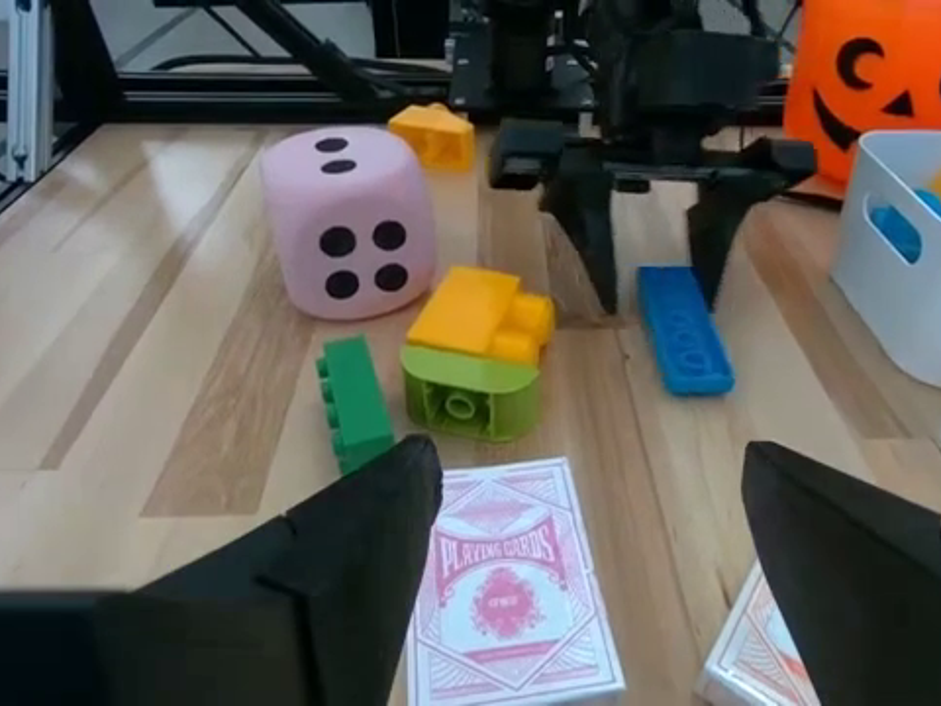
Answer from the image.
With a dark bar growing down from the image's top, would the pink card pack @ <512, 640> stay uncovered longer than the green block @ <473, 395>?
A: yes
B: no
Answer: A
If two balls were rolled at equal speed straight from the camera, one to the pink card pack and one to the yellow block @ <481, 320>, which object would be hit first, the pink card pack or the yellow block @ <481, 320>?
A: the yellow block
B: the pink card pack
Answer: B
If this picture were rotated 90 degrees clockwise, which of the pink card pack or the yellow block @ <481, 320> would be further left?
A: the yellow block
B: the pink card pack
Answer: B
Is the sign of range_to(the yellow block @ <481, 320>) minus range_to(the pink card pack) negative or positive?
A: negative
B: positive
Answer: B
